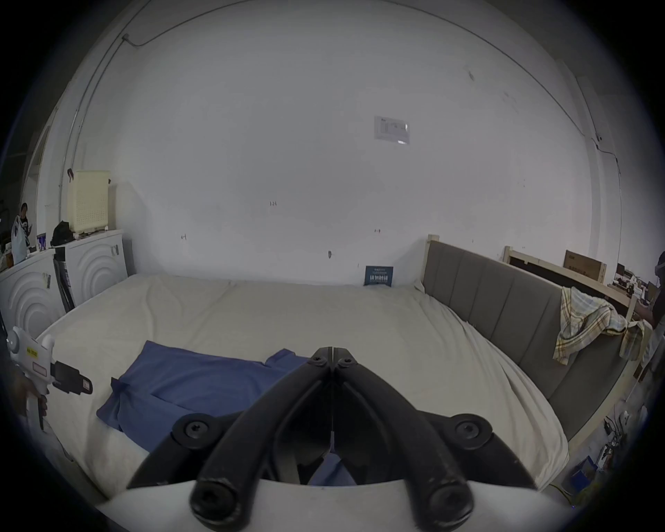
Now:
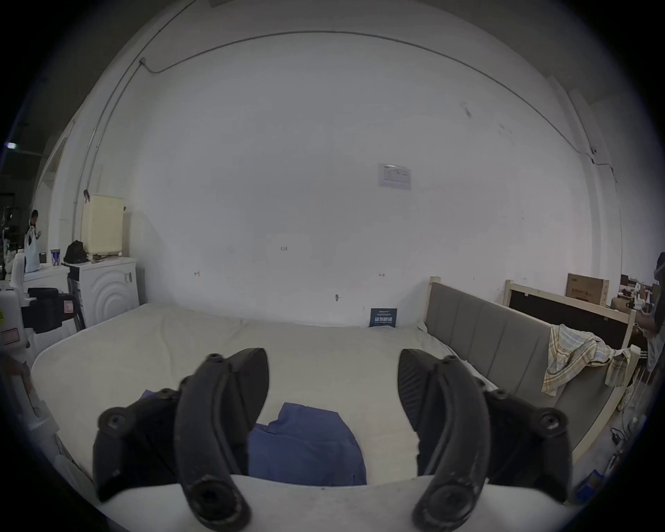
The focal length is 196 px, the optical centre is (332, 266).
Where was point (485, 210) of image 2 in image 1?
[486, 173]
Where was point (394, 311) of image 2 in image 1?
[390, 269]
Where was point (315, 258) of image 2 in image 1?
[307, 212]
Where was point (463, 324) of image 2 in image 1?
[465, 283]
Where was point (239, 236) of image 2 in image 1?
[226, 194]
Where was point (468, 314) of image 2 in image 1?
[470, 272]
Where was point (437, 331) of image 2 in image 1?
[436, 291]
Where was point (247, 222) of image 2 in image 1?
[234, 178]
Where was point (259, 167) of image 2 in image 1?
[247, 121]
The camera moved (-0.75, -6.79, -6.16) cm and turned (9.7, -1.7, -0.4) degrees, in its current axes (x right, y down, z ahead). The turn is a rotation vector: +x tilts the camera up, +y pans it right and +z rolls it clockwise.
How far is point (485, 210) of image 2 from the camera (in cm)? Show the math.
Same point in image 1: (486, 173)
Lens distortion: too large to triangulate
Depth ≈ 118.0 cm
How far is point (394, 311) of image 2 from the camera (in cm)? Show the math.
Same point in image 1: (390, 269)
Lens distortion: small
Corrected for the turn = (390, 269) rotated by (-9.7, 1.7, 0.4) degrees = (397, 303)
Parallax in y = 303 - 311 = -8 px, too small to triangulate
Depth ≈ 122.6 cm
